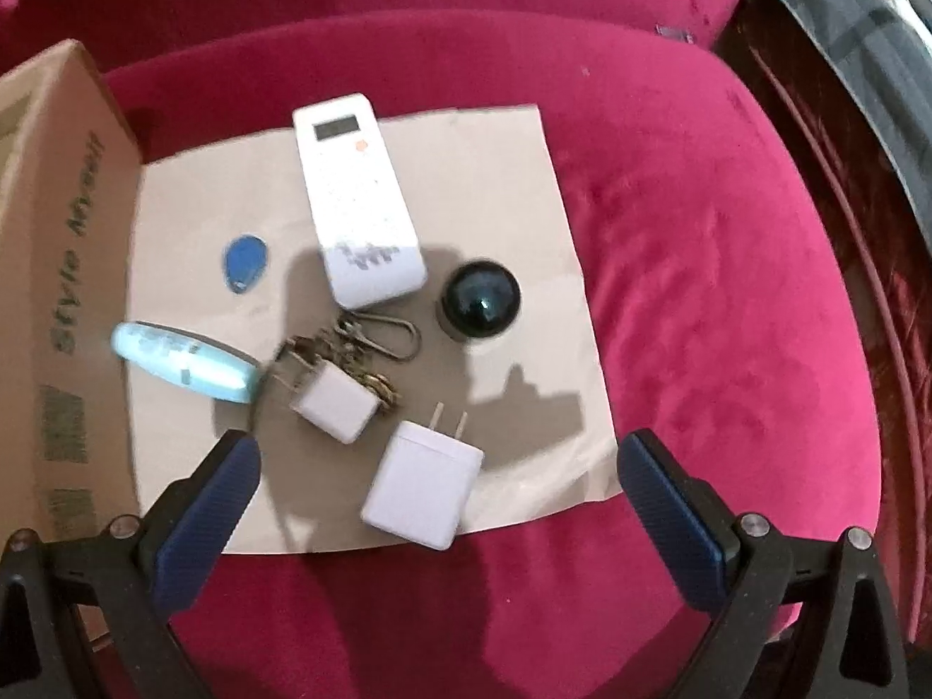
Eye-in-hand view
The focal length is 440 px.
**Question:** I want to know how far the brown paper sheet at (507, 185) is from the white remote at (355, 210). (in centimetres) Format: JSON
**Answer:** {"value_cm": 9.1}

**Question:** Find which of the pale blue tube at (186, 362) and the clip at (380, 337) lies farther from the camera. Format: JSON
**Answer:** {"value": "clip"}

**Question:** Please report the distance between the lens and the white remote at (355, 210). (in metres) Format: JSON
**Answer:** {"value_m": 0.215}

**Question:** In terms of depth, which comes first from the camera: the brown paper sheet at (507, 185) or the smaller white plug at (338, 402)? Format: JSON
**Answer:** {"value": "smaller white plug"}

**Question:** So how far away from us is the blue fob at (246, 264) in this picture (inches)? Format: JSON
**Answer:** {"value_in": 8.6}

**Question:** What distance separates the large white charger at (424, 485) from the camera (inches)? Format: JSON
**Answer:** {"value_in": 6.8}

